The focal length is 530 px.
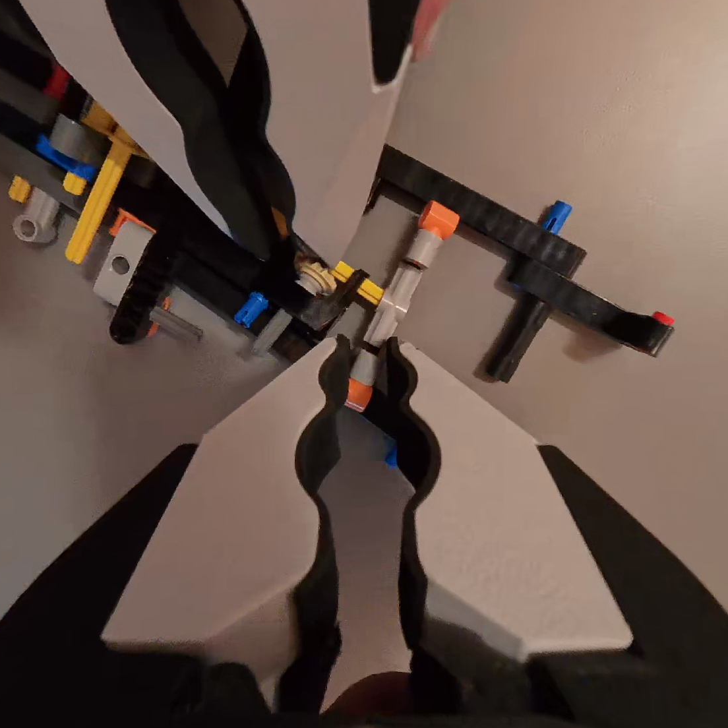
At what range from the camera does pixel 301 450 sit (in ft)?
0.31

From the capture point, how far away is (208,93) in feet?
0.36

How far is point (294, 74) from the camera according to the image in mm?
88

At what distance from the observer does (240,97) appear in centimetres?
13.5

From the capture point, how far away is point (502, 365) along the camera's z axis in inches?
5.84

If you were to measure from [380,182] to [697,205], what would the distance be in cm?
8.3

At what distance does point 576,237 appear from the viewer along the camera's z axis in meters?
0.14

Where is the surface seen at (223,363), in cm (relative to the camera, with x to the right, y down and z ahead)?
(-4.4, 0.1, 16.9)

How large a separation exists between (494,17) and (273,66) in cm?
8.0

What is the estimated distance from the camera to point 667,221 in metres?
0.14

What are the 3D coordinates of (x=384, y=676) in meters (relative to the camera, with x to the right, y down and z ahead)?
(0.007, 0.109, 0.179)

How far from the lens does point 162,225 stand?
150 millimetres

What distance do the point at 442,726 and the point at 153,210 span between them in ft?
0.47

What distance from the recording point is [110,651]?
0.06m

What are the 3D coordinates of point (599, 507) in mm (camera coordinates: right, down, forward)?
(37, 23, 81)

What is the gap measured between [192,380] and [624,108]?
14.4cm
